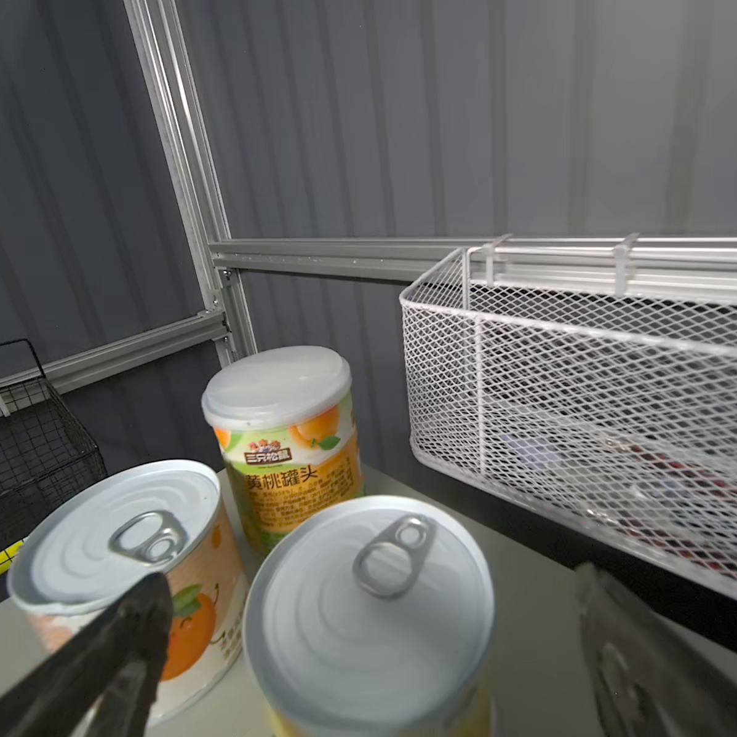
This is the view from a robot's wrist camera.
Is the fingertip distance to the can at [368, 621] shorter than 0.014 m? Nope
